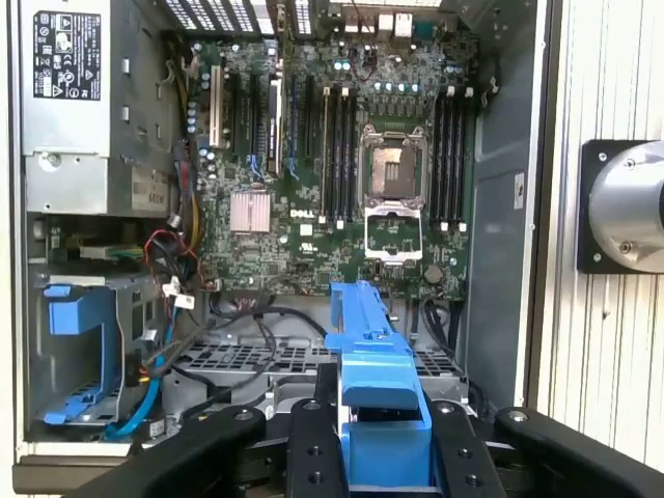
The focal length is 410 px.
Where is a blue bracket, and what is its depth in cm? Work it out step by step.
Pixel: (386, 451)
Edge pixels: (341, 390), (418, 378)
Size in the image = √((418 - 341)² + (390 - 378)²) = 78 px
Physical size ≈ 2.0 cm
Depth = focal length × physical size / size in the image = 410 × 2.0 / 78 = 10.5 cm
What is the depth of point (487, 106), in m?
0.454
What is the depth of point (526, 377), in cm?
33.3
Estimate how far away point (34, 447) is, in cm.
32.3
